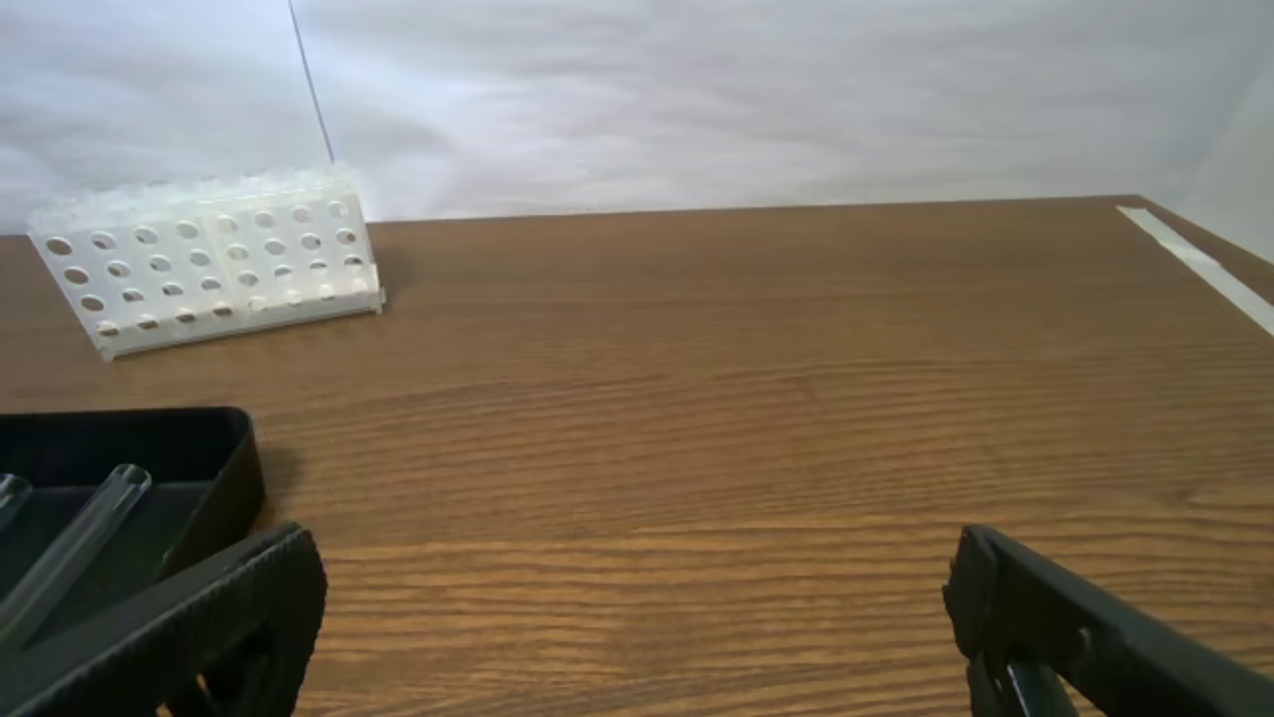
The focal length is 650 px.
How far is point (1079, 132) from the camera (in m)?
0.608
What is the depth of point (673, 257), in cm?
53.8
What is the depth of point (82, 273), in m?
0.392
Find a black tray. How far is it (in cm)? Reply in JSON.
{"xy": [192, 445], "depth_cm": 31.8}
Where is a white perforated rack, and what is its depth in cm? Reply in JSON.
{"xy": [210, 257], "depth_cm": 40.4}
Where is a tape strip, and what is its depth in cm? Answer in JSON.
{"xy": [1245, 299], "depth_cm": 48.6}
